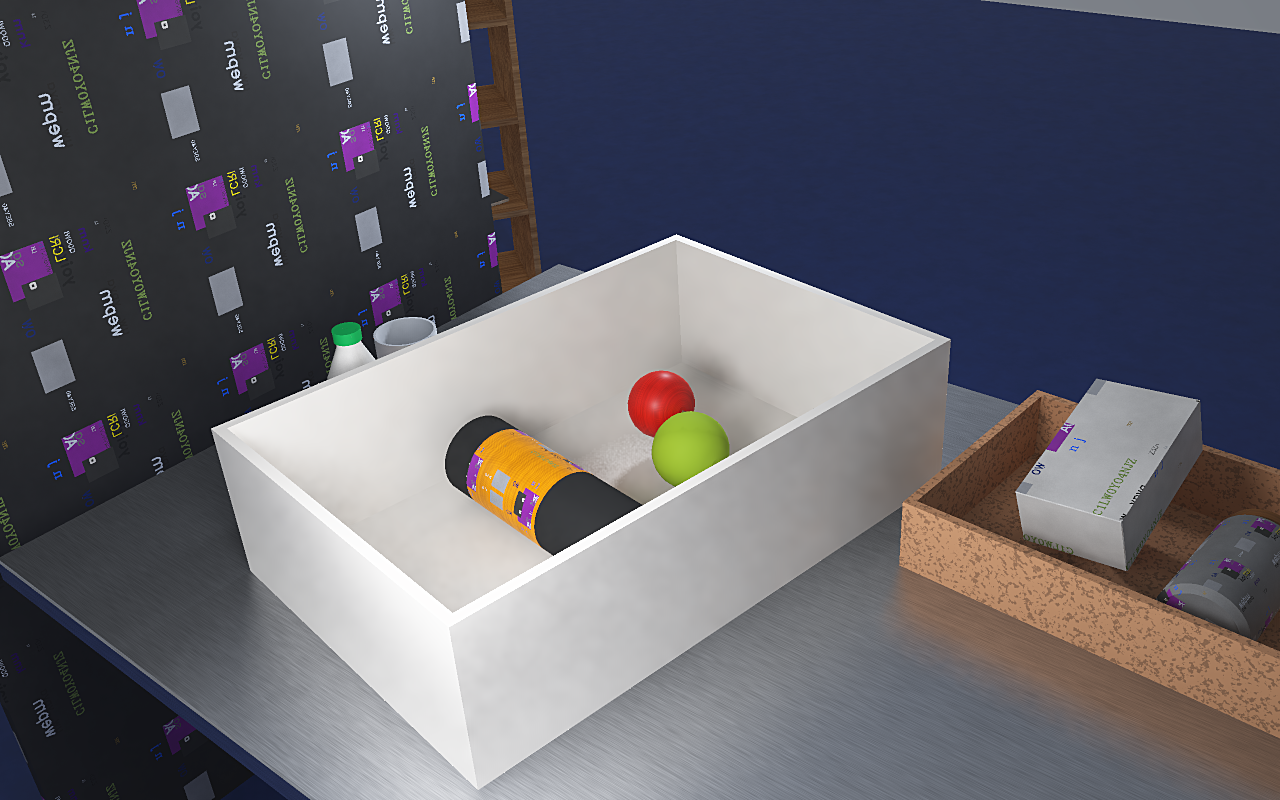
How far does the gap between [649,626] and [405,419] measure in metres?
0.391

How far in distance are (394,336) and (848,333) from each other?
1.859 feet

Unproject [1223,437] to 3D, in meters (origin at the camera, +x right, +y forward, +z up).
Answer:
(1.168, 2.507, -0.075)

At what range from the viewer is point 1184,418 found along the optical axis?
3.741ft

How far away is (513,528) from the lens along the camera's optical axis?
1.298 metres

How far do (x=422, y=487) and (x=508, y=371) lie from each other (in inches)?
6.24

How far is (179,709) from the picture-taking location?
1126 mm

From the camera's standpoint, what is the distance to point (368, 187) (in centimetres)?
173.6

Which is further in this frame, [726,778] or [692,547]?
[692,547]

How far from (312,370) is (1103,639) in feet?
3.668

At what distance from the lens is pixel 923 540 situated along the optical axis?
1177 mm

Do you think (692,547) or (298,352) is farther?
(298,352)

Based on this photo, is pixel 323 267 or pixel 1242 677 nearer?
pixel 1242 677

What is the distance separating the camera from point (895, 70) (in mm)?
4771

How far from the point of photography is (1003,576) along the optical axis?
1.127 m

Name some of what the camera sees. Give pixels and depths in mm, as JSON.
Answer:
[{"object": "jar", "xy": [1233, 575], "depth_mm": 1044}, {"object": "box", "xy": [1110, 472], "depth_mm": 1117}]

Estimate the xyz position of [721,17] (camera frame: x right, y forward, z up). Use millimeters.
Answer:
(366, 5620, 1716)

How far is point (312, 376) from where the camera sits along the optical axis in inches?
69.11
